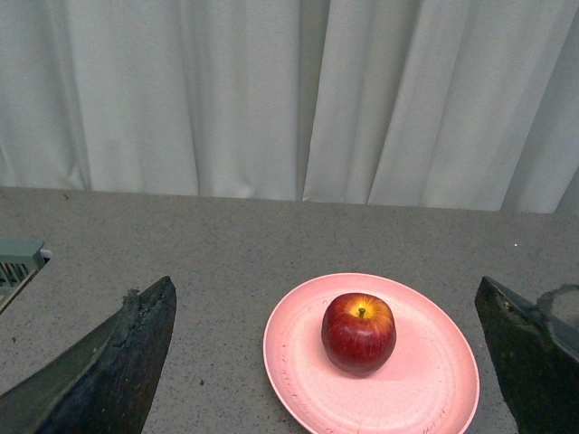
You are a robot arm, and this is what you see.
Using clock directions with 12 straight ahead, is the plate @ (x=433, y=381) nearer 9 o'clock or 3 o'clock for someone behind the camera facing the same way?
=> 3 o'clock.
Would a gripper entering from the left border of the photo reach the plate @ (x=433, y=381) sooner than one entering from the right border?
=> No.
